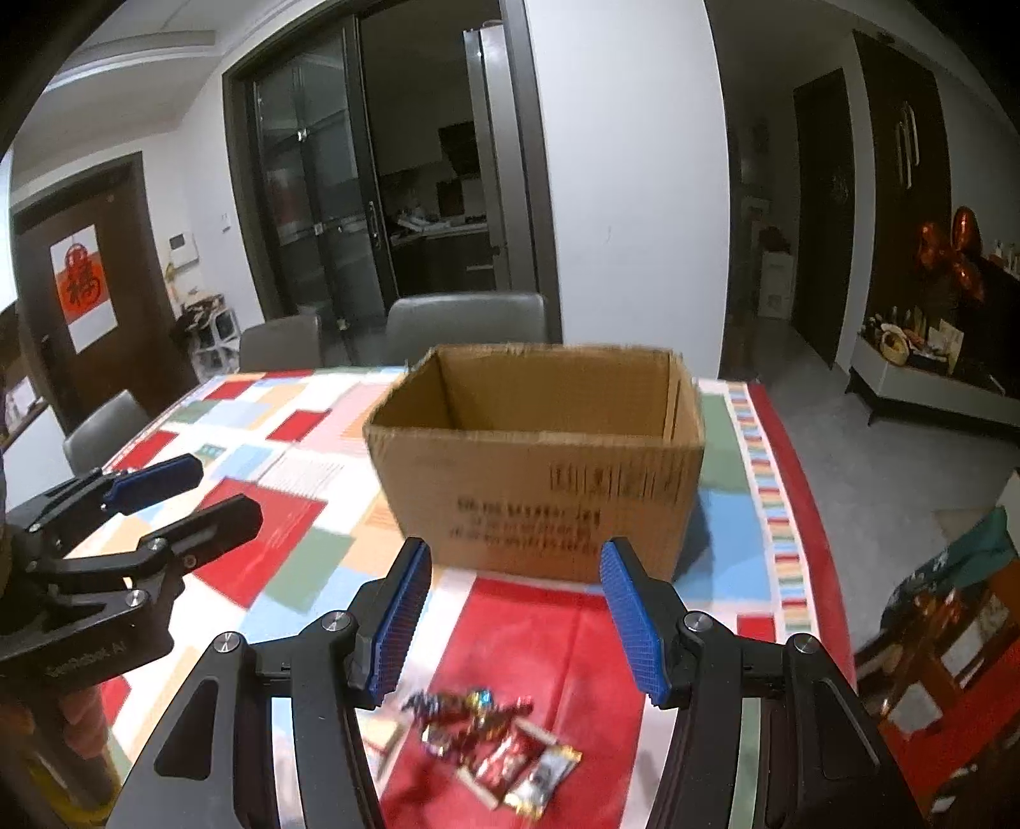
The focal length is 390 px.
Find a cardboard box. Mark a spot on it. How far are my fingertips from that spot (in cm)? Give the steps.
Where the fingertips would meet: pixel (519, 547), depth ≈ 12.9 cm
Cardboard box: pixel (511, 456), depth ≈ 24.3 cm
Ahead = object depth − fingertip depth = 24.3 − 12.9 = 11.4 cm
Right of the fingertips ≈ -0.4 cm
Down from the fingertips ≈ -2.6 cm
Total distance = √(ahead² + right² + down²) = √(11.4² + (-0.4)² + (-2.6)²) = 11.7 cm
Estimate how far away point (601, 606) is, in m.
0.296
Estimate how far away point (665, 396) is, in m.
0.346
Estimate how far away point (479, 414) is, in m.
0.408
